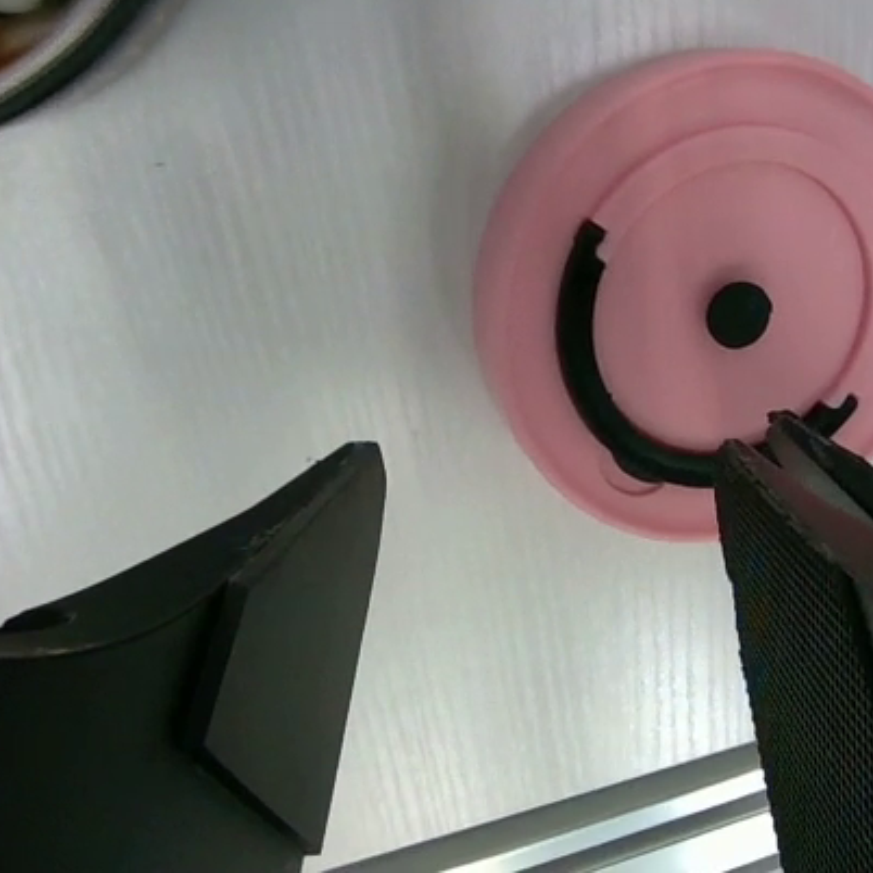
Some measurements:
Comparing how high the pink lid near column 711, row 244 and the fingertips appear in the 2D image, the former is higher.
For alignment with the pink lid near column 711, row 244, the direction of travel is right.
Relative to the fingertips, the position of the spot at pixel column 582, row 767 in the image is lower.
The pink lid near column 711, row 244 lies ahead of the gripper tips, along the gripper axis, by 6.7 cm.
